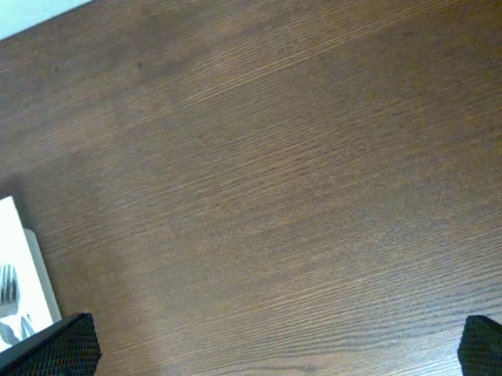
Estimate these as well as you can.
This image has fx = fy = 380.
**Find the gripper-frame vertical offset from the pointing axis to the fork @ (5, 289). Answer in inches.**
Down by 6.4 in.

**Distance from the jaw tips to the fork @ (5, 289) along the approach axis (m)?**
About 0.217 m.

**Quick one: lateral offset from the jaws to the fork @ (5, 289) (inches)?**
Left by 10.2 in.

